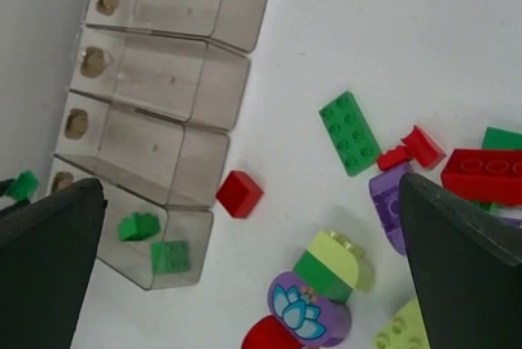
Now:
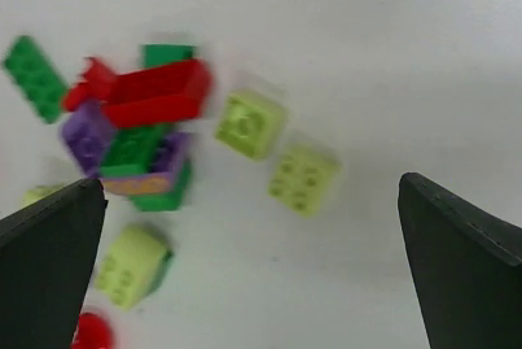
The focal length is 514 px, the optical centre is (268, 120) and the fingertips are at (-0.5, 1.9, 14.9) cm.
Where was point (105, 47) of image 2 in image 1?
[434, 120]
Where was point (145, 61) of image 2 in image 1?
[483, 142]
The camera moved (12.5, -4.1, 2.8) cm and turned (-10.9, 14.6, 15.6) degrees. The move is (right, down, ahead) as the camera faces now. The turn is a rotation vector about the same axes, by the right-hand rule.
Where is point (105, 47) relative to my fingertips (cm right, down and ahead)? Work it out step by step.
Same point in image 1: (434, 120)
Lens distortion: small
Corrected for the turn = (434, 120) rotated by (10.9, -14.6, -15.6) degrees = (282, -3)
Shift in x = 282 - 105 = 177 px
Pixels from centre = 282 - 268 = 14 px
Depth = (focal length × move right - pixels from centre × move ahead) / shift = (514 × 12.5 - 14 × 2.8) / 177 = (6425 - 39.2) / 177 = 6385.8 / 177 = 36.1 cm
Right of the camera = (x - centre x) × depth / focal length = (105 - 268) × 36.1 / 514 = -11.4 cm
Down from the camera = (y - centre y) × depth / focal length = (47 - 120) × 36.1 / 514 = -5.1 cm
Offset = (right, down, depth) - fingertips = (-11.4, -5.1, 36.1) - (-0.5, 1.9, 14.9) = (-10.9, -7.0, 21.2) cm
If I closed now, would that point be between the fingertips? no
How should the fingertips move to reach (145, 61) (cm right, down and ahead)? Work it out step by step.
Same point in image 1: (483, 142)
Lens distortion: small
Corrected for the turn = (483, 142) rotated by (10.9, -14.6, -15.6) degrees = (330, 7)
Shift in x = 330 - 145 = 185 px
Pixels from centre = 330 - 268 = 62 px
Depth = (focal length × move right - pixels from centre × move ahead) / shift = (514 × 12.5 - 62 × 2.8) / 185 = (6425 - 173.6) / 185 = 6251.4 / 185 = 33.8 cm
Right of the camera = (x - centre x) × depth / focal length = (145 - 268) × 33.8 / 514 = -8.1 cm
Down from the camera = (y - centre y) × depth / focal length = (61 - 120) × 33.8 / 514 = -3.9 cm
Offset = (right, down, depth) - fingertips = (-8.1, -3.9, 33.8) - (-0.5, 1.9, 14.9) = (-7.6, -5.8, 18.9) cm
If I closed now, would that point be between the fingertips? no
